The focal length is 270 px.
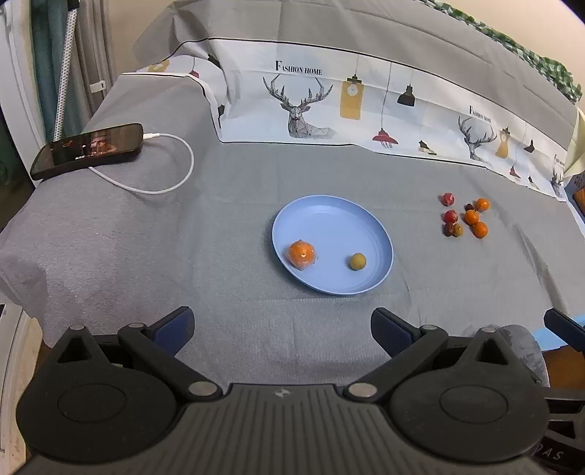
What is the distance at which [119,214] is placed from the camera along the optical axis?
257 mm

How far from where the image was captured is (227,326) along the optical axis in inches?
13.37

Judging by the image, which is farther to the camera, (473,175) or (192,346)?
(473,175)

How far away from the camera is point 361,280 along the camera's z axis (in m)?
0.41

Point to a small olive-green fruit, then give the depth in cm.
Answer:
(358, 261), 40.8 cm

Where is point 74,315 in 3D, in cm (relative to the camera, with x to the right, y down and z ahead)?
(-19.1, 6.6, 18.6)

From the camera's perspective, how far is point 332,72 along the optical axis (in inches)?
24.39

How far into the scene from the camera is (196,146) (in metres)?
0.45

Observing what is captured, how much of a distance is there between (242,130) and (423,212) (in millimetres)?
464

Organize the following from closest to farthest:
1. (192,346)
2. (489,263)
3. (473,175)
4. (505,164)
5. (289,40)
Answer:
1. (192,346)
2. (489,263)
3. (289,40)
4. (473,175)
5. (505,164)

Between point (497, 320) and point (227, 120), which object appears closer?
point (497, 320)

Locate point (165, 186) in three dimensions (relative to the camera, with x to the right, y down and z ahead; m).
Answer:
(-0.154, -0.074, 0.323)

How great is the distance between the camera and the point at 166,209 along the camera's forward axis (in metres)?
0.33

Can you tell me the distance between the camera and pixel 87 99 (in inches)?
23.95

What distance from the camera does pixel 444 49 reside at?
541 mm

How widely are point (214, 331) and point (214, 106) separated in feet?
1.52

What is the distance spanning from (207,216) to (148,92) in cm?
26.2

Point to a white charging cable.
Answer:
[162,192]

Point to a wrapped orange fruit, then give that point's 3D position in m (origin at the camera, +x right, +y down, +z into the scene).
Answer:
(301, 253), at (0.023, 0.015, 0.390)

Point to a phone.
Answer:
(88, 149)

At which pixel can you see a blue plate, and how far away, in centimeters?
(330,219), 47.3 centimeters

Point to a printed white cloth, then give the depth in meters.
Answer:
(365, 109), 0.681 meters

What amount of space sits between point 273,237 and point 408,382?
13.94 inches
